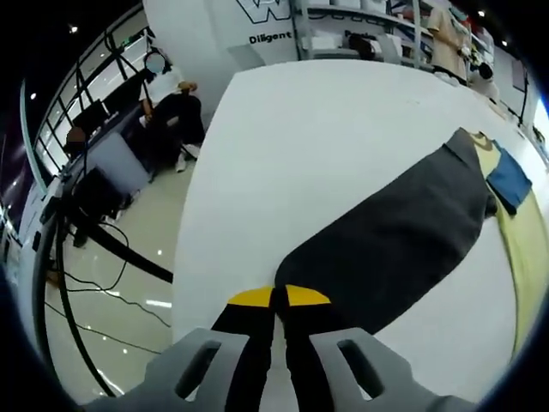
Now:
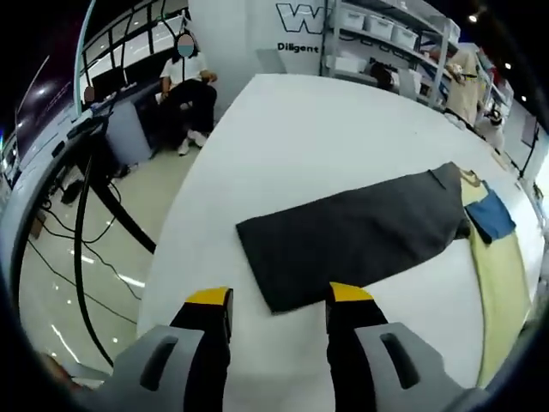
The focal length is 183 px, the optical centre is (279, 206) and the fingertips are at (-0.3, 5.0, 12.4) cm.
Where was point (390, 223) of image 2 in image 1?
[423, 224]
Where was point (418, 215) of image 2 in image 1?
[447, 206]
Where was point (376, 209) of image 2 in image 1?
[403, 210]
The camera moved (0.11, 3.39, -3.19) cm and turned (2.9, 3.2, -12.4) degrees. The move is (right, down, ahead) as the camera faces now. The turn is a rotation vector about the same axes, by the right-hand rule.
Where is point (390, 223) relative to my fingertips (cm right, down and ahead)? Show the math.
Match in image 1: (423, 224)
Lens distortion: too large to triangulate
Depth by eye ≈ 16.5 cm
Right of the camera ≈ 11.7 cm
Down from the camera ≈ 1.8 cm
Offset = (right, down, depth) − fingertips = (11.7, 1.8, 16.5) − (-0.3, 5.0, 12.4) = (12.0, -3.2, 4.1) cm
If I closed now, would that point be between the fingertips? no
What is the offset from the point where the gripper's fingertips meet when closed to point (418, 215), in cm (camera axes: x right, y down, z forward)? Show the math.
Match in image 1: (447, 206)
Lens distortion: too large to triangulate
Depth by eye ≈ 17.6 cm
Right of the camera ≈ 17.1 cm
Down from the camera ≈ 1.2 cm
Offset = (right, down, depth) − fingertips = (17.1, 1.2, 17.6) − (-0.3, 5.0, 12.4) = (17.4, -3.8, 5.2) cm
If I closed now, would that point be between the fingertips? no
